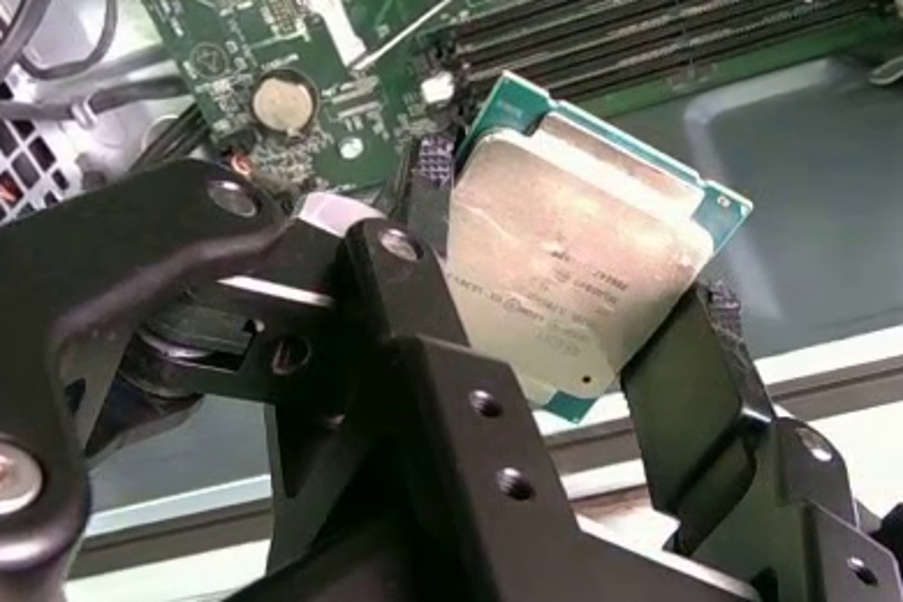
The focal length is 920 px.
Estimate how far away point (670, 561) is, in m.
0.091
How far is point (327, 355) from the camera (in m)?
0.113
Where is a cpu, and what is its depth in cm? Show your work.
Location: (575, 267)
Edges: (449, 196), (667, 314)
Span in pixels = sqrt((667 - 449)^2 + (314 - 196)^2) = 248 px
Physical span: about 4.2 cm
Depth = focal length * physical span / span in pixels = 920 * 4.2 / 248 = 15.6 cm
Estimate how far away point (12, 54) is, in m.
0.237
